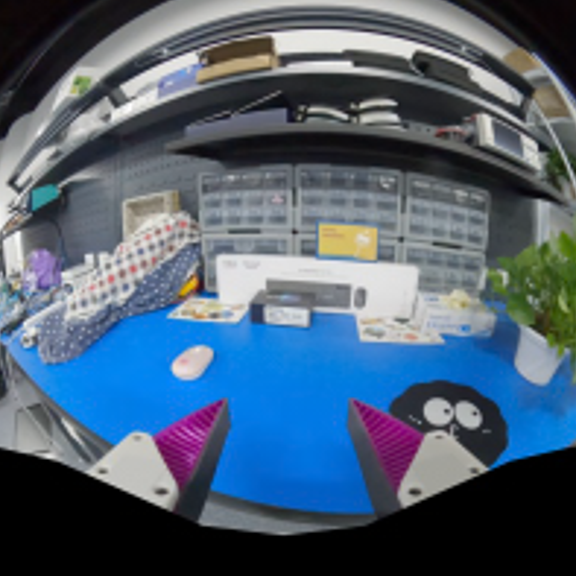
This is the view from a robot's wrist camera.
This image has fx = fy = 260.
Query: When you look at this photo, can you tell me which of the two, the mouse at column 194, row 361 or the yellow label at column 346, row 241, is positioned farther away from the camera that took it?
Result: yellow label
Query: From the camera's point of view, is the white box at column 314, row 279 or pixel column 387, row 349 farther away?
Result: white box at column 314, row 279
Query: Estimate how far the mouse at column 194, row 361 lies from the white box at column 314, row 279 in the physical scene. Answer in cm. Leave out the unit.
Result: 36
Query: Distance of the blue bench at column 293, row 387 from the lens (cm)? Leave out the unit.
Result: 39
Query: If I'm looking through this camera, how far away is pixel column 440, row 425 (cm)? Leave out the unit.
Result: 28
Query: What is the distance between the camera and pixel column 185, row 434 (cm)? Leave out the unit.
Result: 10
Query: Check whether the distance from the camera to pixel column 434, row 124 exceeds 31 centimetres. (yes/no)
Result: yes
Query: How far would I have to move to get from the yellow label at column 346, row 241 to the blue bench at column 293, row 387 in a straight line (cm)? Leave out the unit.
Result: 37
